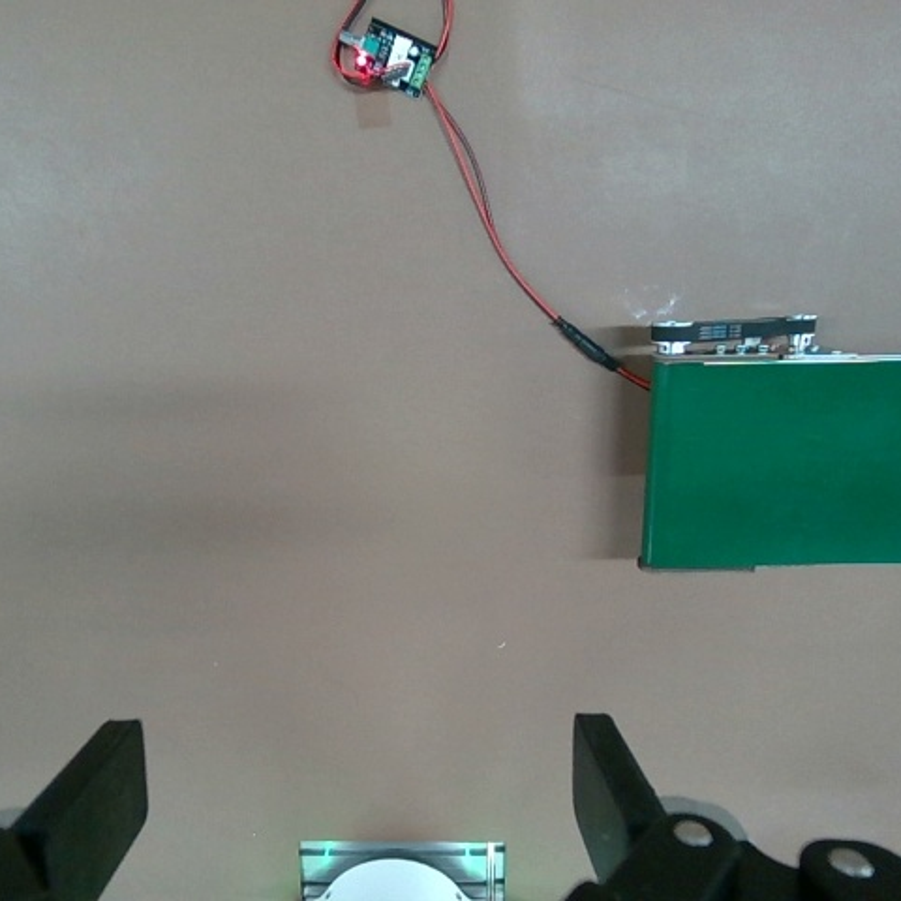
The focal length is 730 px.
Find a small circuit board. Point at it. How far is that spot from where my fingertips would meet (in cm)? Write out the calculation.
Where the fingertips would meet: at (363, 733), depth ≈ 16.4 cm
Small circuit board: at (393, 57), depth ≈ 49.1 cm
Ahead = object depth - fingertip depth = 49.1 - 16.4 = 32.7 cm
Right of the fingertips ≈ -0.1 cm
Down from the fingertips ≈ -33.5 cm
Distance = √(ahead² + right² + down²) = √(32.7² + (-0.1)² + (-33.5)²) = 46.8 cm
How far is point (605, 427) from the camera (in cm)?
57.1
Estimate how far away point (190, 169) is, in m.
0.526
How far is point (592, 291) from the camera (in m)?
0.543
